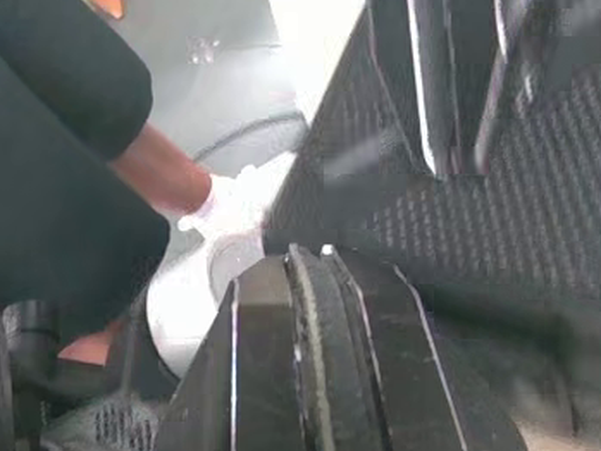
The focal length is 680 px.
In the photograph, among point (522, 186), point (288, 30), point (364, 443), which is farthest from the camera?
point (288, 30)

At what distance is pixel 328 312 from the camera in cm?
7.3

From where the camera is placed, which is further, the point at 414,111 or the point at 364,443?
the point at 414,111

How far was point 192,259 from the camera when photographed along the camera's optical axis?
345 millimetres

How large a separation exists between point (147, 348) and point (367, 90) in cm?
25.4

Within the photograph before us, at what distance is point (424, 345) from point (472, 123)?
0.032 meters

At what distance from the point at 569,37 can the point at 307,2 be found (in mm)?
148

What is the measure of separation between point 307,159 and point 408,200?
21 mm

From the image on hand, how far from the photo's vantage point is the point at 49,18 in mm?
627

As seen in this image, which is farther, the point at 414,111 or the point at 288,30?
the point at 288,30

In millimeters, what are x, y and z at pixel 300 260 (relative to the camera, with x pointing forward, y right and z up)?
(81, 0, -4)

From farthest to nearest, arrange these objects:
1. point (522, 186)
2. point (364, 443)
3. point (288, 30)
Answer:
point (288, 30) > point (522, 186) > point (364, 443)

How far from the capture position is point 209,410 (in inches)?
2.54

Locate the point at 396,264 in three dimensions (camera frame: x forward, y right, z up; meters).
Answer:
(0.091, 0.013, -0.005)

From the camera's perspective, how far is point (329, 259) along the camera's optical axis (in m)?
0.084

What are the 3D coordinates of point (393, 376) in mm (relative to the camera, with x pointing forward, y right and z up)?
(66, 9, -15)

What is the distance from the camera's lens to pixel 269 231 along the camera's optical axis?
0.358 feet

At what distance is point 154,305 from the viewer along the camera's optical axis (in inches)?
13.23

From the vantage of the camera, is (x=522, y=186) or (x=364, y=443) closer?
(x=364, y=443)

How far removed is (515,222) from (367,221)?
0.072ft

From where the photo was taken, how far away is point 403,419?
2.46 inches

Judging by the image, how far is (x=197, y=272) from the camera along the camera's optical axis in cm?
33.1

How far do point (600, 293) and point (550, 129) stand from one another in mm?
22
